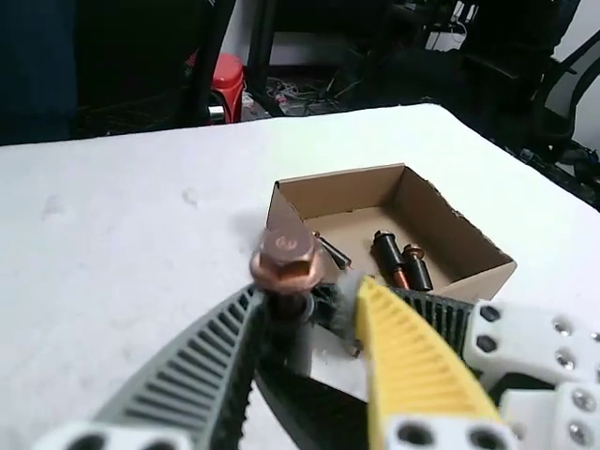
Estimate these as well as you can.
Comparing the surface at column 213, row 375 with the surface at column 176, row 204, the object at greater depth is the surface at column 176, row 204.
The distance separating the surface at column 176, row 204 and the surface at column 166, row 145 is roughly 10 centimetres.
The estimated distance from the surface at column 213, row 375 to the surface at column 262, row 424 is 18 centimetres.
